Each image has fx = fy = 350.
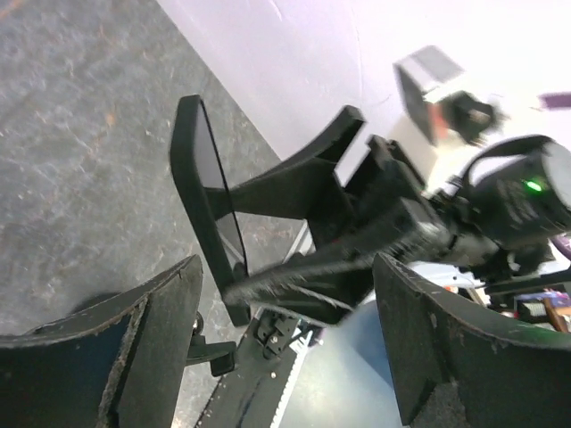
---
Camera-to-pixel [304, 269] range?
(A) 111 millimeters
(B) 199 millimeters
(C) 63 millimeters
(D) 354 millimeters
(B) 199 millimeters
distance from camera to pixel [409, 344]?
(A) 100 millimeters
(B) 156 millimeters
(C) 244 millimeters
(A) 100 millimeters
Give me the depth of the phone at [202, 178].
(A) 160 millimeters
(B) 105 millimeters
(A) 160 millimeters
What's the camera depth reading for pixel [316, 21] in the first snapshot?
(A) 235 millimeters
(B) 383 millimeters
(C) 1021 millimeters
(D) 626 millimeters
(D) 626 millimeters
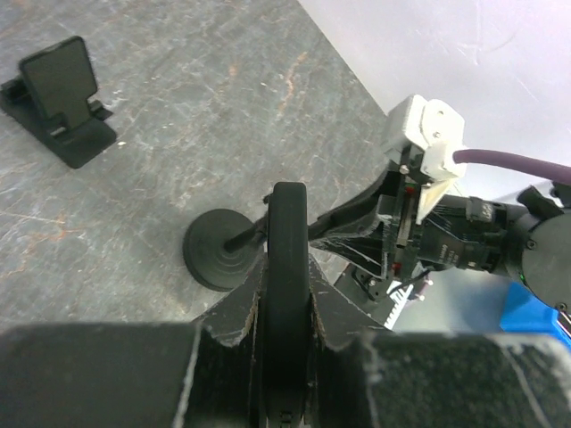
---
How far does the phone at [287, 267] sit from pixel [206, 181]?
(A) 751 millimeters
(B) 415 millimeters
(B) 415 millimeters
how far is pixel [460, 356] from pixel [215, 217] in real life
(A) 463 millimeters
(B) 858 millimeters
(A) 463 millimeters
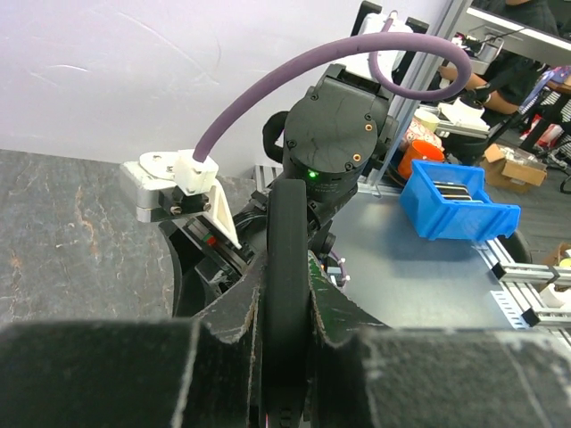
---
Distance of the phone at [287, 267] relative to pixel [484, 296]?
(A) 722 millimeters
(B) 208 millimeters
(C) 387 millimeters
(A) 722 millimeters
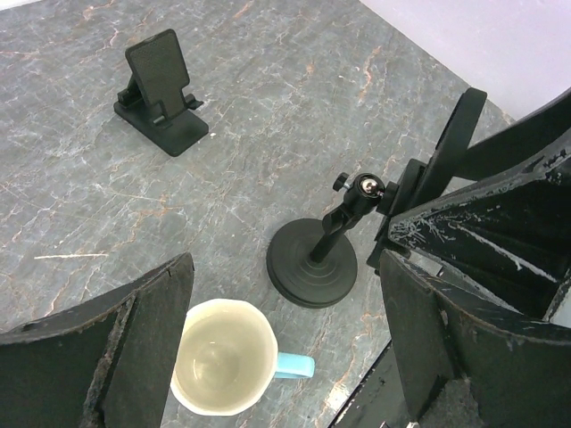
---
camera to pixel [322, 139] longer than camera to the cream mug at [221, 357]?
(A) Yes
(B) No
(A) Yes
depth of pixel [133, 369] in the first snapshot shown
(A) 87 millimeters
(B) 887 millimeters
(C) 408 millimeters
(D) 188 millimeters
(A) 87 millimeters
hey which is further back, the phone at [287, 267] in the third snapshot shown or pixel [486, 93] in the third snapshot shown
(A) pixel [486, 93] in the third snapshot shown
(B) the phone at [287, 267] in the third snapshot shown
(A) pixel [486, 93] in the third snapshot shown
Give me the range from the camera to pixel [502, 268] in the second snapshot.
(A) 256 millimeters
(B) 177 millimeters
(A) 256 millimeters
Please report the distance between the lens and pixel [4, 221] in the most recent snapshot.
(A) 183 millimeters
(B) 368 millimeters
(B) 368 millimeters
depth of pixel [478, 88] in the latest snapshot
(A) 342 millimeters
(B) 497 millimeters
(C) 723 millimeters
(C) 723 millimeters
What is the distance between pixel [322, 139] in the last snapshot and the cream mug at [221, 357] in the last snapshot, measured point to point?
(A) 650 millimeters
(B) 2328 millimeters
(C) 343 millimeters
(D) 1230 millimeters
(C) 343 millimeters
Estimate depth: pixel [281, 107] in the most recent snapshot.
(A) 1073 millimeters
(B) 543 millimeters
(B) 543 millimeters
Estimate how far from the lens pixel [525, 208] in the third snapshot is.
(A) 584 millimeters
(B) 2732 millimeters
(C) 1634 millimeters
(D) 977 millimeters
(B) 2732 millimeters
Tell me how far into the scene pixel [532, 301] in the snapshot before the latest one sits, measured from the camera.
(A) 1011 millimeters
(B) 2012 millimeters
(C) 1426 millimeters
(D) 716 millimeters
(D) 716 millimeters
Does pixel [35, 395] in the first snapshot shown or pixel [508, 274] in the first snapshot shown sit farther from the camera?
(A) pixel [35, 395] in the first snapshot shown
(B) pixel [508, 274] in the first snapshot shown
(B) pixel [508, 274] in the first snapshot shown
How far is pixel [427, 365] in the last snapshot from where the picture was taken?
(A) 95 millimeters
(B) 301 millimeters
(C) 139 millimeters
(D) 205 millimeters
(A) 95 millimeters
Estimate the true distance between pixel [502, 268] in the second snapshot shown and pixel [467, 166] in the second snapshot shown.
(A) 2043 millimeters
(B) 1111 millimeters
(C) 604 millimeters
(C) 604 millimeters
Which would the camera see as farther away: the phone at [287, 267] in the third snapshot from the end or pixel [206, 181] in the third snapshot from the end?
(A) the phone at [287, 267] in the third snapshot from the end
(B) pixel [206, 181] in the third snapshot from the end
(B) pixel [206, 181] in the third snapshot from the end
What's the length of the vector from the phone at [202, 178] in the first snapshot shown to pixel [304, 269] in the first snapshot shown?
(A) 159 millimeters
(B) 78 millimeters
(B) 78 millimeters
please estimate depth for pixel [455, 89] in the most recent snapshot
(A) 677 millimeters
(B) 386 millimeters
(A) 677 millimeters
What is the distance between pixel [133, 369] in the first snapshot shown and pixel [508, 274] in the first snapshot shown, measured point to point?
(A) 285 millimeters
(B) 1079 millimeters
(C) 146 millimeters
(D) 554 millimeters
(A) 285 millimeters
